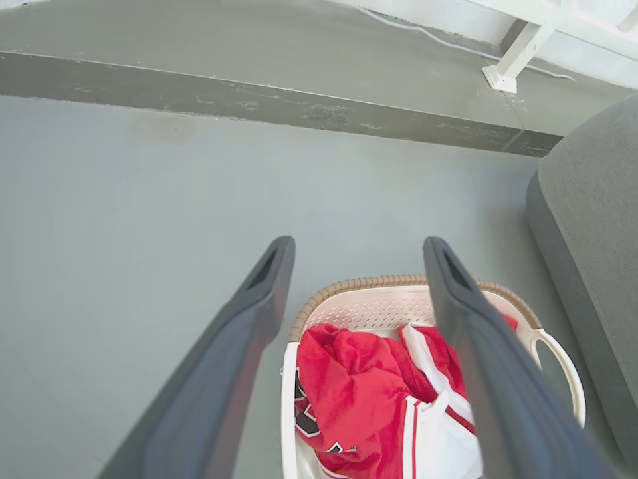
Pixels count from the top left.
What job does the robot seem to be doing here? Handling laundry in a basket
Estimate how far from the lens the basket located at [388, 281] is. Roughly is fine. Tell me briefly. The depth is 33 centimeters.
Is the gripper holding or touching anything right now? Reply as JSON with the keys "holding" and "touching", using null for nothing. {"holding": null, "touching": null}
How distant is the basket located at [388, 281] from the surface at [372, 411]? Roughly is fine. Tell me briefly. Roughly 12 centimeters.
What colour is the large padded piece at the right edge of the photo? Grey
